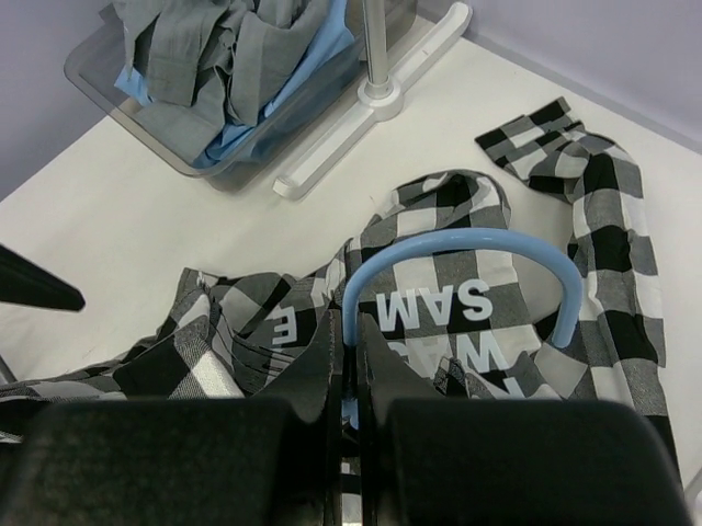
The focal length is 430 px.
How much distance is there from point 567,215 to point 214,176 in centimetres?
40.5

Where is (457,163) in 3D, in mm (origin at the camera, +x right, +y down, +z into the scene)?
(124, -125, 517)

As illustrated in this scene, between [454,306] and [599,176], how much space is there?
0.579ft

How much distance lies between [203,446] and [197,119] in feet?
1.741

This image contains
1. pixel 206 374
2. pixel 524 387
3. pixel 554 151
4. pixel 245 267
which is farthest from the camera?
pixel 245 267

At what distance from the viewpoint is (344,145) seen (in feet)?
1.752

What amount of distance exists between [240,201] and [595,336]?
1.350 feet

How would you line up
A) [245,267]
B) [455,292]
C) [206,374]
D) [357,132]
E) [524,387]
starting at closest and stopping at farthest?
[206,374] < [524,387] < [455,292] < [245,267] < [357,132]

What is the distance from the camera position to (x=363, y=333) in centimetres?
12.1

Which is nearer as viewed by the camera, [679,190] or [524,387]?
[524,387]

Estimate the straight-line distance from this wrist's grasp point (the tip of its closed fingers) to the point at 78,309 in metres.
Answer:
0.134

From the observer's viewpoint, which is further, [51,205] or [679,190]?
[51,205]

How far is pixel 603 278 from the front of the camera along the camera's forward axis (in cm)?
34.0

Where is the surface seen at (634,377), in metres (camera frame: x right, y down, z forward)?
(0.196, 0.077, 0.298)

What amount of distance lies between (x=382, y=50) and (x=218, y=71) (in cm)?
18.3

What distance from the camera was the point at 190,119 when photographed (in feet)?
1.643

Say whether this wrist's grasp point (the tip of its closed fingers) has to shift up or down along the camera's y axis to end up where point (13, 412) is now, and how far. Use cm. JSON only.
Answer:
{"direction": "down", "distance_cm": 5.0}

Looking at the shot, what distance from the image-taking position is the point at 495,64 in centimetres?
57.1

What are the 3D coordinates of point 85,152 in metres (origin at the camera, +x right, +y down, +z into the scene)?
(-0.384, -0.163, 0.603)

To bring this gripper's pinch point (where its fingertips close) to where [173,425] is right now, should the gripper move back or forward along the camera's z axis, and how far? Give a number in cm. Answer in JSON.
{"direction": "back", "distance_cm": 11.7}

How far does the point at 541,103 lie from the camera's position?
0.536 metres

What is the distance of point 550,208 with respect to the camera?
0.479 m

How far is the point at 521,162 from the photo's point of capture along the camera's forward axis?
498mm

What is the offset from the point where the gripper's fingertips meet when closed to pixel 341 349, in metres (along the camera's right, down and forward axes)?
(-0.002, 0.002, -0.038)

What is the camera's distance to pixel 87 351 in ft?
1.590

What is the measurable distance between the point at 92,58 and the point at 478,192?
52.5 cm

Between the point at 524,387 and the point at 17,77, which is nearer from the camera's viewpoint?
the point at 524,387
